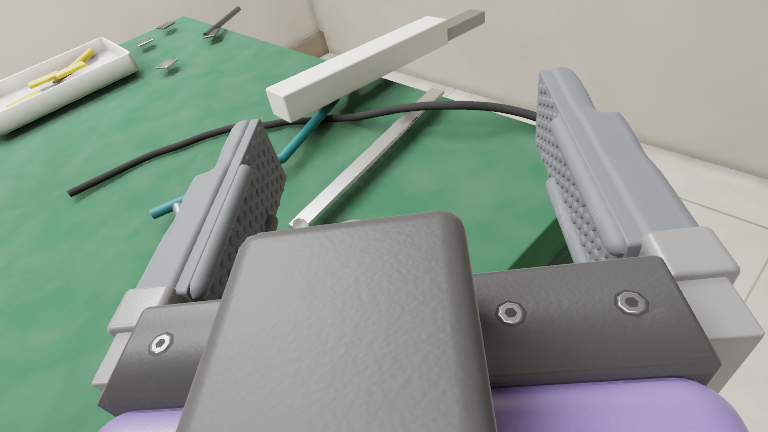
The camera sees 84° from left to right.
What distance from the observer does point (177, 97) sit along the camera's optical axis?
0.606 m

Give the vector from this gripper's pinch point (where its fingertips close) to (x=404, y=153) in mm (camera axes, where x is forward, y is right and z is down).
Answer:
(252, 14, -28)

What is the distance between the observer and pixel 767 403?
0.827 meters

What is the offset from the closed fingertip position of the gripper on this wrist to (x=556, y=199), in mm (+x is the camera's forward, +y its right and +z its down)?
(-27, 46, 26)

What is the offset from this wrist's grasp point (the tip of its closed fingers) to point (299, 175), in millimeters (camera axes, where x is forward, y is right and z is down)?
(260, -87, -8)

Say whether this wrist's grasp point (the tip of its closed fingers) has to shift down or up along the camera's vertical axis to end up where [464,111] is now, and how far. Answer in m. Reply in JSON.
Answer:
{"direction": "up", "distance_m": 0.075}

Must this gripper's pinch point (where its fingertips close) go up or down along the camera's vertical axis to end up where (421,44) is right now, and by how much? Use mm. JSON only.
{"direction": "up", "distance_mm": 172}

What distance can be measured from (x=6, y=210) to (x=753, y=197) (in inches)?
62.32

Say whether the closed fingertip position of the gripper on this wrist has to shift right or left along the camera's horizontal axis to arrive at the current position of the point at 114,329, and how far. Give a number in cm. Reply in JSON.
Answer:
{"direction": "left", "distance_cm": 6.4}

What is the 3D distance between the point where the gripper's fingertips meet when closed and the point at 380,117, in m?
0.316

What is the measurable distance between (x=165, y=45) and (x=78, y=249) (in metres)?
0.525

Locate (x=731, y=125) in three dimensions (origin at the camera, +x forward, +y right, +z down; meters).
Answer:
(1.189, 0.959, -0.250)

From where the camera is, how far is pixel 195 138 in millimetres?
495

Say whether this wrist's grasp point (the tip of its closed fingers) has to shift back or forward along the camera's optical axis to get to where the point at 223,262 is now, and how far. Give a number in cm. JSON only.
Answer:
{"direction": "back", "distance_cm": 4.0}

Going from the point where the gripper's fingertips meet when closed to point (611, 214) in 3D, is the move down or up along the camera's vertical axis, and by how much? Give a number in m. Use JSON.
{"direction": "down", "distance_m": 0.031}

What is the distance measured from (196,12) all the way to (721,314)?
2.253 m

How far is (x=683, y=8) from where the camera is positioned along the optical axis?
110.8cm

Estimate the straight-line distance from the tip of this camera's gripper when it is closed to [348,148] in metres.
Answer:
0.282

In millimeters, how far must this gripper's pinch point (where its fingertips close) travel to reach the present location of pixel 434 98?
298

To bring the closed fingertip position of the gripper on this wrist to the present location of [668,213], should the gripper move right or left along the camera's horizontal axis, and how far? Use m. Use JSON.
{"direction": "right", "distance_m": 0.052}
